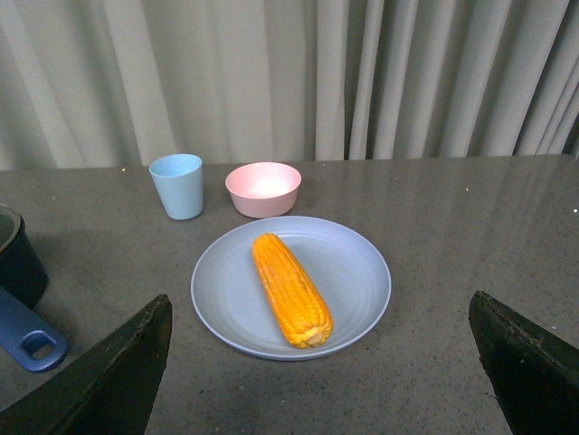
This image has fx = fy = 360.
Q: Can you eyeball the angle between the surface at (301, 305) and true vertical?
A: 77°
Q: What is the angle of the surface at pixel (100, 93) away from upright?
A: 5°
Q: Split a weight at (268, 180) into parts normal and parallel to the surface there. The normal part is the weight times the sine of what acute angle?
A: 26°
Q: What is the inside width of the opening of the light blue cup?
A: 7.0 centimetres
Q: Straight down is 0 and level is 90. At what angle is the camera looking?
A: 57°
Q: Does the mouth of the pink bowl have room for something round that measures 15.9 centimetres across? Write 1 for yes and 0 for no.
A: 0
